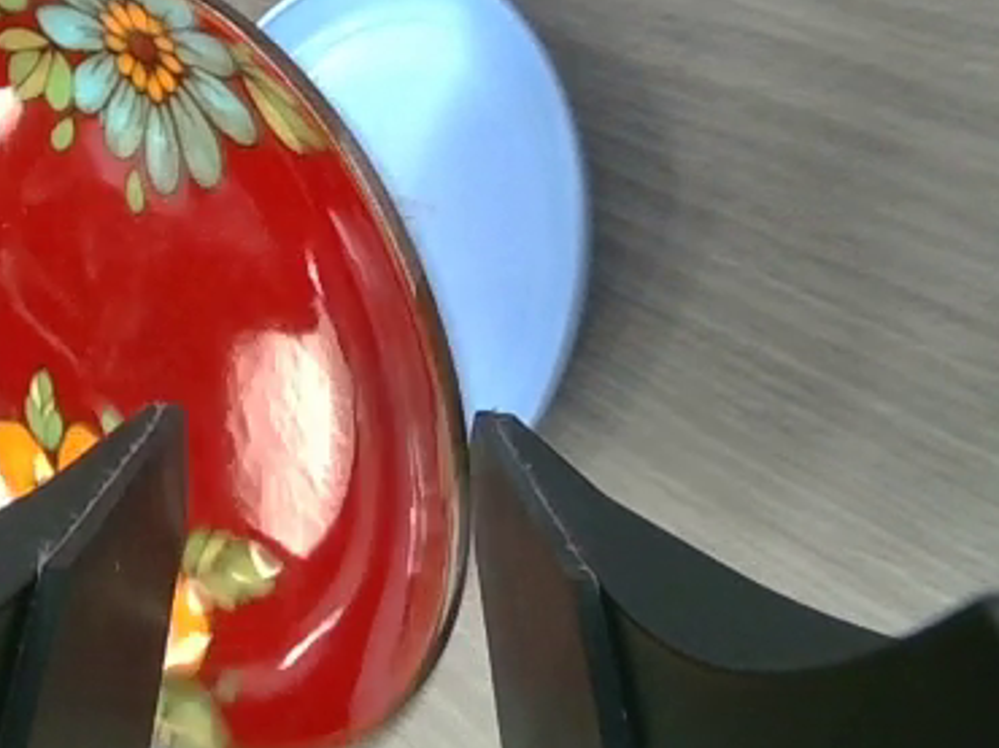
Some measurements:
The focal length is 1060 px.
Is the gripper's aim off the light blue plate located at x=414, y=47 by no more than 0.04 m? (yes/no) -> No
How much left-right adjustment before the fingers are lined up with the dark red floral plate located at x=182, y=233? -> Left: 0.026 m
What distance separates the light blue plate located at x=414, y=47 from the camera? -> Approx. 0.366 m
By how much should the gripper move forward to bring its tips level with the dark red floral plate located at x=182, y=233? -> Approx. 0.046 m
